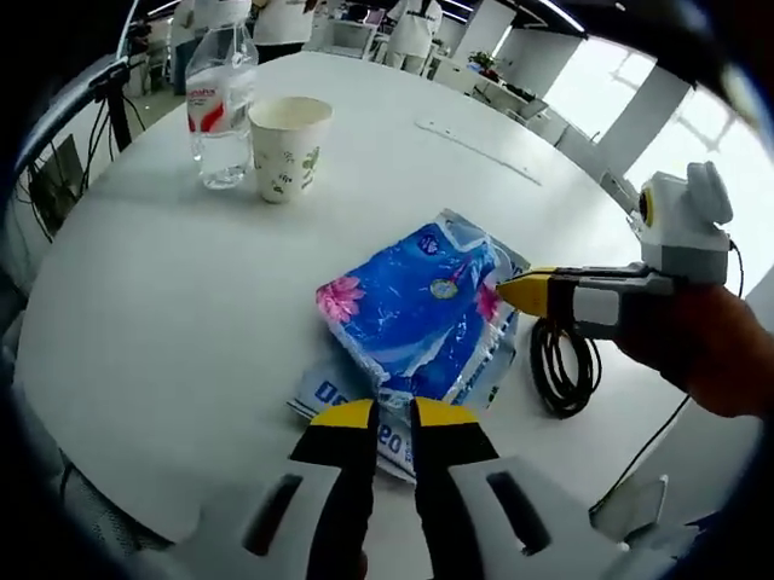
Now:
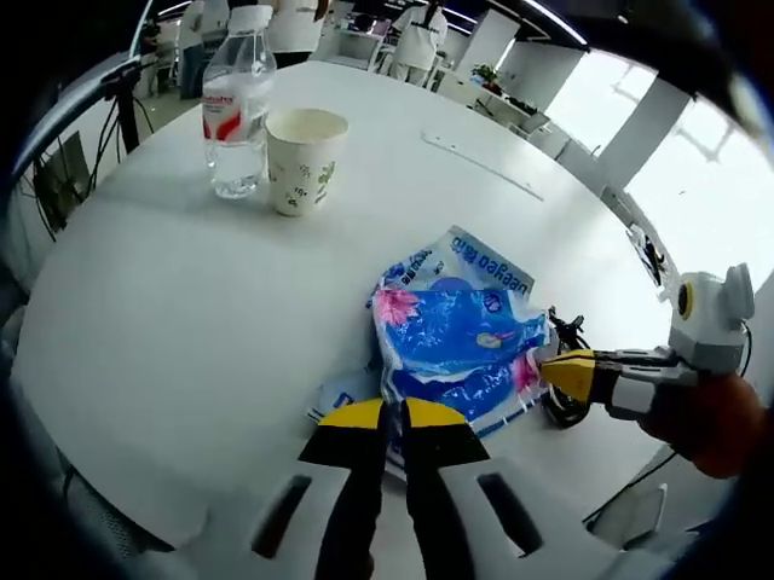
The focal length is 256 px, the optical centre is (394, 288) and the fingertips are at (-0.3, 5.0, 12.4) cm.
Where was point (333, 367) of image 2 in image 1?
[315, 354]
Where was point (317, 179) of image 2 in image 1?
[301, 165]
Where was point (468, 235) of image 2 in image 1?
[460, 217]
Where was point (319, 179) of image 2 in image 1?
[304, 164]
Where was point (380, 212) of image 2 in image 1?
[369, 196]
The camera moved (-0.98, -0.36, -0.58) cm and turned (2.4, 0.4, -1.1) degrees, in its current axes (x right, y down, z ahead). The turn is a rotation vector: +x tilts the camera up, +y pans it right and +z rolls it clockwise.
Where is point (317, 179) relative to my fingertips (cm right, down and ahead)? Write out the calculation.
In image 1: (301, 165)
Lens distortion: too large to triangulate
Depth ≈ 17.9 cm
Right of the camera ≈ -6.0 cm
Down from the camera ≈ -8.4 cm
Offset = (right, down, depth) − fingertips = (-6.0, -8.4, 17.9) − (-0.3, 5.0, 12.4) = (-5.7, -13.4, 5.5) cm
If I closed now, would that point be between the fingertips? no
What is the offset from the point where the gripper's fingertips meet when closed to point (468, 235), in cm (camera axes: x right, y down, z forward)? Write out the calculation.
In image 1: (460, 217)
Lens distortion: small
Corrected for the turn = (460, 217) rotated by (-2.4, -0.4, 1.1) degrees = (459, 230)
Shift in x = 459 − 468 = -9 px, too small to triangulate
Depth ≈ 23.7 cm
Right of the camera ≈ 7.1 cm
Down from the camera ≈ -5.2 cm
Offset = (right, down, depth) − fingertips = (7.1, -5.2, 23.7) − (-0.3, 5.0, 12.4) = (7.4, -10.2, 11.3) cm
If I closed now, would that point be between the fingertips? no
